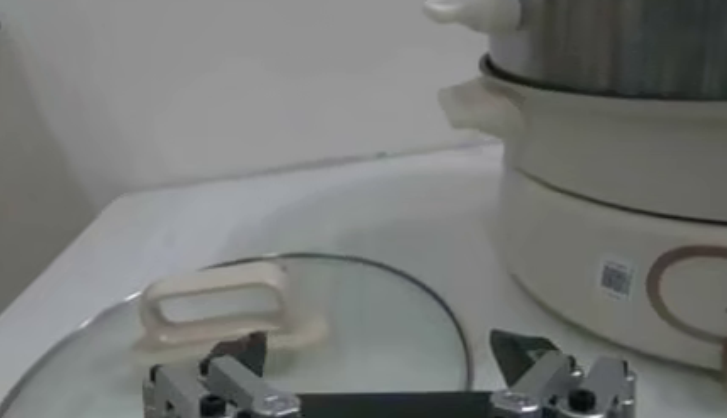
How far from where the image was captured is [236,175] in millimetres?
684

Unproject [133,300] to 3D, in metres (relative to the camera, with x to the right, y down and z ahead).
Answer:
(-0.182, 0.072, 0.434)

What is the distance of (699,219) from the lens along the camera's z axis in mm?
258

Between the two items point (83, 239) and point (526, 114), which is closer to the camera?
point (526, 114)

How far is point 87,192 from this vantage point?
0.686m

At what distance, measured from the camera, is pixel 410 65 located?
2.097 ft

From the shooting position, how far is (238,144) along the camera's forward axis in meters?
0.669

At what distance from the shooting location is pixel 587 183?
0.951 feet

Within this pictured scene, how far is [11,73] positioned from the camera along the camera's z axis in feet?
2.061

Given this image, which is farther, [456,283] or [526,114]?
[456,283]

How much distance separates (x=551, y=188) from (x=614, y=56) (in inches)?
3.45

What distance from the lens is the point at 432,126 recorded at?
2.193 ft

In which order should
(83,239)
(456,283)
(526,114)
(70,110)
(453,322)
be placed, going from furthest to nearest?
1. (70,110)
2. (83,239)
3. (456,283)
4. (453,322)
5. (526,114)

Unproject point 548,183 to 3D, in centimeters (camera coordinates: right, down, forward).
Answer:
(10.4, -1.4, 31.7)

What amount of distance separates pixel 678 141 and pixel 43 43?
25.28 inches

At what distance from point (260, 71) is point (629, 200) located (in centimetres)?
46.5

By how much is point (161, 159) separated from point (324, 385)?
44.9 centimetres
